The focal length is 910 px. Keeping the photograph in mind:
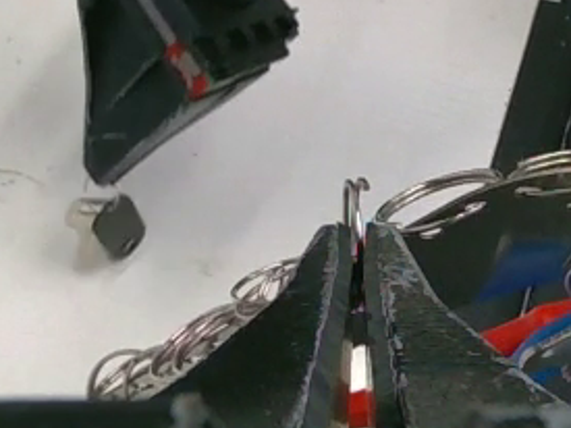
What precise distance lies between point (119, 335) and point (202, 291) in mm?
42

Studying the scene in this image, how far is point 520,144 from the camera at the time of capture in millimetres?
478

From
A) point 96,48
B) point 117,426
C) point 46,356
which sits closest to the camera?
point 117,426

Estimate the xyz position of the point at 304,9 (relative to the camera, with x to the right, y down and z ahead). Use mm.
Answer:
(11, -119, 519)

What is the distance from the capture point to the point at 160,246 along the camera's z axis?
1.452 ft

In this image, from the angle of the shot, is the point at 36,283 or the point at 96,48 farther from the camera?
the point at 36,283

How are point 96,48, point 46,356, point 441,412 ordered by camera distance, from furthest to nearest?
1. point 46,356
2. point 96,48
3. point 441,412

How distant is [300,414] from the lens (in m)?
0.076

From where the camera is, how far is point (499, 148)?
0.475 metres

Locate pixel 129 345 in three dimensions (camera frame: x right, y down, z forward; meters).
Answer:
(-0.068, 0.058, 0.419)

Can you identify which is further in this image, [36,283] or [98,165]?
[36,283]

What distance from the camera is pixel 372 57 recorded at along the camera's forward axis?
50.4 centimetres

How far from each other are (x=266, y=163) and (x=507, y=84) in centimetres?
14.5

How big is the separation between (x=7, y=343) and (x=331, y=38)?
234 mm

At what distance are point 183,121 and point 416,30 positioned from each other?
210 mm

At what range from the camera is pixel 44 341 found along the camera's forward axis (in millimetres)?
419

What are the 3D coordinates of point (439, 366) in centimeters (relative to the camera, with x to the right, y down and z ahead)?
(1.5, 1.5, 8.8)

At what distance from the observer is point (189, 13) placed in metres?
0.317

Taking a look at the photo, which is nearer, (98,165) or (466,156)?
(98,165)

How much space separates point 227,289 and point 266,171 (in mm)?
68

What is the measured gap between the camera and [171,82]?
1.107ft

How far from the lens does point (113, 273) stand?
1.430 feet

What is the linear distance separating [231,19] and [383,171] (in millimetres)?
158
